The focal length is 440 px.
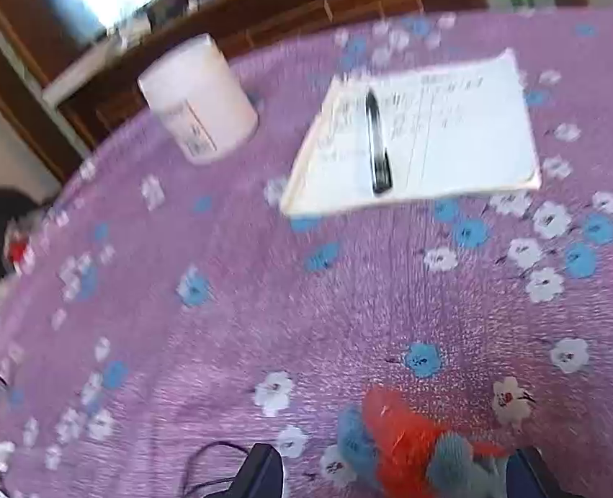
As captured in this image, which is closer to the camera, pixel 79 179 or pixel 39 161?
pixel 79 179

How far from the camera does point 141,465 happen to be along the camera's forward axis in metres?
0.22

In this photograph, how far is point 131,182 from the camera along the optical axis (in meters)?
0.50

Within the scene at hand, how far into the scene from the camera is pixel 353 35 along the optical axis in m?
0.47

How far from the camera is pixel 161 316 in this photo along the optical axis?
0.30m

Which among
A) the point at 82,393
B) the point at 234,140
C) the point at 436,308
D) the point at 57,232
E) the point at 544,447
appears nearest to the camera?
the point at 544,447

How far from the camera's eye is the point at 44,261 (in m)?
0.48

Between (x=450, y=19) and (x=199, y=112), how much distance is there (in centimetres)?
29.1

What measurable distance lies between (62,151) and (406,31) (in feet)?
4.93

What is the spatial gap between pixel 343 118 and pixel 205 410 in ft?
0.86

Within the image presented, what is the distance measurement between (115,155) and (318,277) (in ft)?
1.37

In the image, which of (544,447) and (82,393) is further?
(82,393)

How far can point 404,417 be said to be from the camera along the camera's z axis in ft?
0.47

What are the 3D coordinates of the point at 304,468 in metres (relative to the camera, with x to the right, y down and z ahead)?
(-0.004, 0.097, 0.181)

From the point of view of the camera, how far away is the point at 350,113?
1.230 ft

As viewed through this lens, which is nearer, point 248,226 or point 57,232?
point 248,226

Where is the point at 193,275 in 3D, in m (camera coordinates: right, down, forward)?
(-0.083, 0.017, 0.319)

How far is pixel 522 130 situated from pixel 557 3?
101.2 cm

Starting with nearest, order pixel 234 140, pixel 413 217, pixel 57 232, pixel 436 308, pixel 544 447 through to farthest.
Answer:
pixel 544 447 → pixel 436 308 → pixel 413 217 → pixel 234 140 → pixel 57 232

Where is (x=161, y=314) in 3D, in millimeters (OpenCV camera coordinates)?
(-106, 43, 307)

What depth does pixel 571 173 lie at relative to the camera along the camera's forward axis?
234mm

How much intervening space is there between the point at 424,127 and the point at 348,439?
0.24m

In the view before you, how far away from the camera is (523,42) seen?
36.5cm
